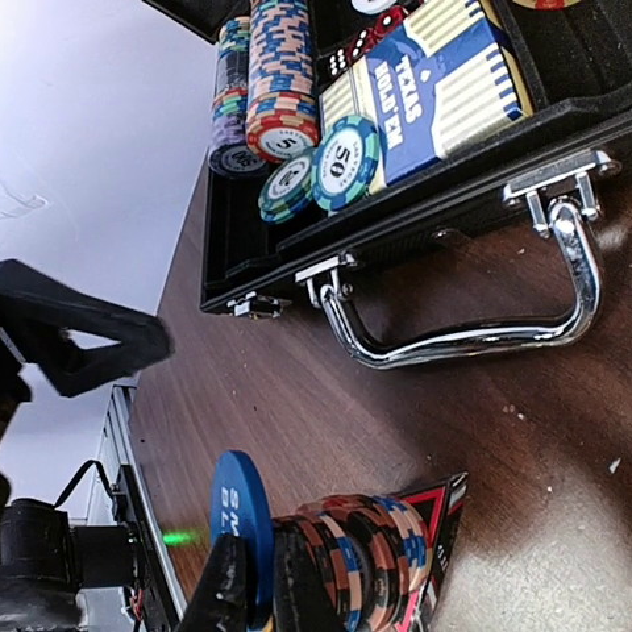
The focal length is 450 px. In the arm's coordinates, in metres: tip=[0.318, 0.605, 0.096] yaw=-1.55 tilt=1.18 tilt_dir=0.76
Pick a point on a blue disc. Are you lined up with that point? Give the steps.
Blue disc: at (240, 512)
Spot straight below the gripper: (441, 516)
Error right in the image ≈ -0.001 m
Error up in the image ≈ 0.010 m
Image right, in the arm's axes = (cos(yaw), sin(yaw)) = (cos(-1.55), sin(-1.55)) = (0.021, -1.000)
Image up, in the arm's axes = (-sin(yaw), cos(yaw)) = (1.000, 0.021)
Move = error right × image right + error up × image up = -0.001 × (0.021, -1.000) + 0.010 × (1.000, 0.021) = (0.010, 0.001) m
New position = tip + move = (0.318, 0.605) + (0.010, 0.001) = (0.328, 0.606) m
Length of the move = √(0.010² + 0.001²) = 0.010 m
Lined up (within 0.02 m)? 0.010 < 0.02, so yes
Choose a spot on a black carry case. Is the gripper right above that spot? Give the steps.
Black carry case: at (594, 58)
Spot straight below the gripper: (441, 516)
Error right in the image ≈ 0.091 m
Error up in the image ≈ 0.124 m
Image right, in the arm's axes = (cos(yaw), sin(yaw)) = (cos(-1.55), sin(-1.55)) = (0.021, -1.000)
Image up, in the arm's axes = (-sin(yaw), cos(yaw)) = (1.000, 0.021)
Move = error right × image right + error up × image up = 0.091 × (0.021, -1.000) + 0.124 × (1.000, 0.021) = (0.126, -0.088) m
New position = tip + move = (0.318, 0.605) + (0.126, -0.088) = (0.444, 0.517) m
Length of the move = √(0.126² + (-0.088)²) = 0.154 m
Lined up (within 0.02 m)? 0.154 ≥ 0.02, so no
